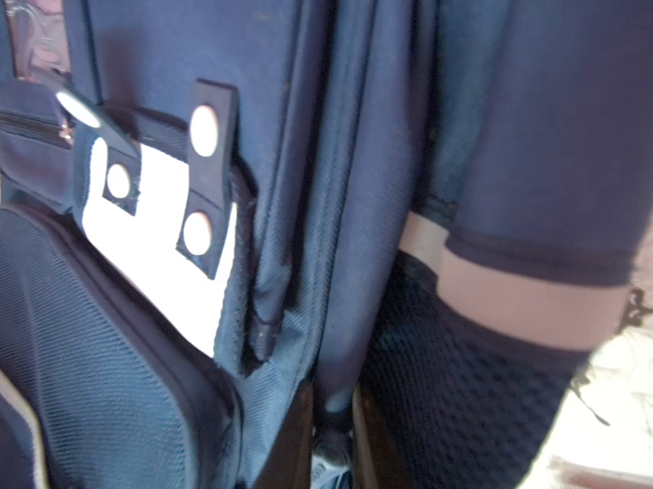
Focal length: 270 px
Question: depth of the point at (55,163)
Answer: 0.140m

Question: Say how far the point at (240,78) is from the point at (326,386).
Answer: 0.087m

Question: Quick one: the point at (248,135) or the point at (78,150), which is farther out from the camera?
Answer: the point at (78,150)

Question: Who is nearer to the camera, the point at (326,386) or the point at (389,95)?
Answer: the point at (389,95)

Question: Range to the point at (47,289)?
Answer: 0.140m

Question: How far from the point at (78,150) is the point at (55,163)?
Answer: 0.031m

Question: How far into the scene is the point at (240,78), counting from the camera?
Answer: 0.076m

